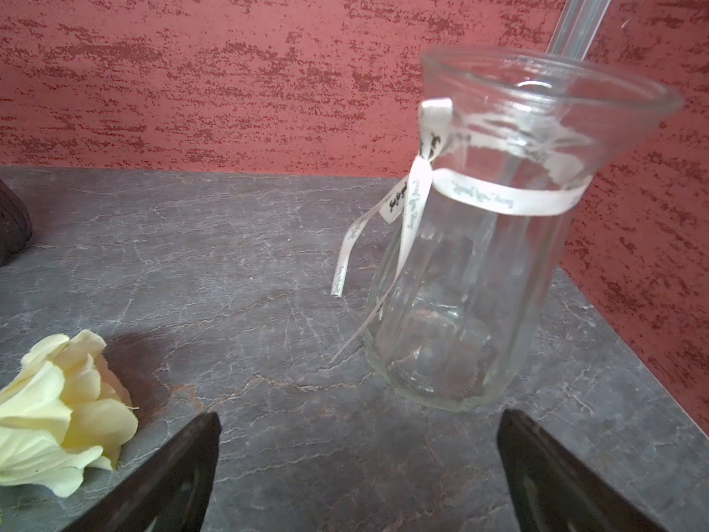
Give me the direct distance from the point at (286, 433) to the point at (296, 379). Report lengths in inches. Number only.

1.3

Please report the distance between the lens and the point at (482, 513). Report lengths in inches. Number only.

6.5

Tell me how much more distant the cream rose at pixel (50, 409) is than the point at (506, 466). Report lengths in inches. Number only.

1.4

how far the point at (506, 466) from the cream rose at pixel (50, 409)
Report lengths in inches. Number only.

7.2

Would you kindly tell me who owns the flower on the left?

Sorry, I can't tell from the photo.

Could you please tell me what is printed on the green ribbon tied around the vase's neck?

The ribbon is actually white, not green.

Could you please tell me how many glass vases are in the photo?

There is one glass vase.

